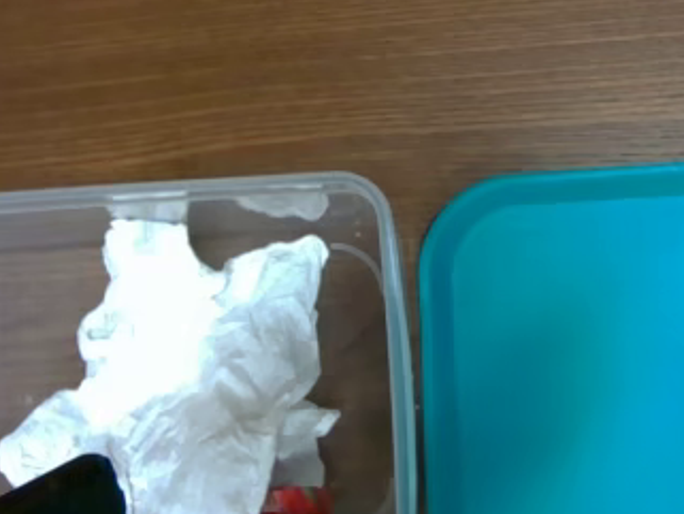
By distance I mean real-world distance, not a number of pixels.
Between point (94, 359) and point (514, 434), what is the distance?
8.35 inches

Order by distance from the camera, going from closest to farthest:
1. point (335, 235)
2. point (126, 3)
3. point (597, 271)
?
point (597, 271)
point (335, 235)
point (126, 3)

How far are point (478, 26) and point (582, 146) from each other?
3.30 inches

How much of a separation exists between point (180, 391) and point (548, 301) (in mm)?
182

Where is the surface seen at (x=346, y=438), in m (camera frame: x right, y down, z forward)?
(0.004, 0.093, 0.359)

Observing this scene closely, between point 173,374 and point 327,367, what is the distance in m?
0.074

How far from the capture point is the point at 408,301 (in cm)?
34.9

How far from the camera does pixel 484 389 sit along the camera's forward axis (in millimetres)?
342

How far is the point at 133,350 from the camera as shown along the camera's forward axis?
13.86 inches

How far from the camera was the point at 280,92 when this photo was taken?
38.1 cm

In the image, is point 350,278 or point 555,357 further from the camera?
point 350,278

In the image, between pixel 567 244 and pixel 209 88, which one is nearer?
pixel 567 244

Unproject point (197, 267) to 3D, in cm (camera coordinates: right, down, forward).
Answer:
(-6.6, 0.5, 34.1)

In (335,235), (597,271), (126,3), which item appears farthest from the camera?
(126,3)

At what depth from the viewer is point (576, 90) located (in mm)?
341

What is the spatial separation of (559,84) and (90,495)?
31.1cm

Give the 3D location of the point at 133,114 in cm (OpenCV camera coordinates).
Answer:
(-11.2, -7.8, 40.1)

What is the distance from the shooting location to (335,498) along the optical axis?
35.9cm

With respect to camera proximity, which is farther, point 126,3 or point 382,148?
point 126,3

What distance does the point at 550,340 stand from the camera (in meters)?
0.335

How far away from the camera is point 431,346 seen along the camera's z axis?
343 mm

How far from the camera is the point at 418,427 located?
34.6 centimetres

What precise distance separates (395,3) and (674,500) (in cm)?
29.1
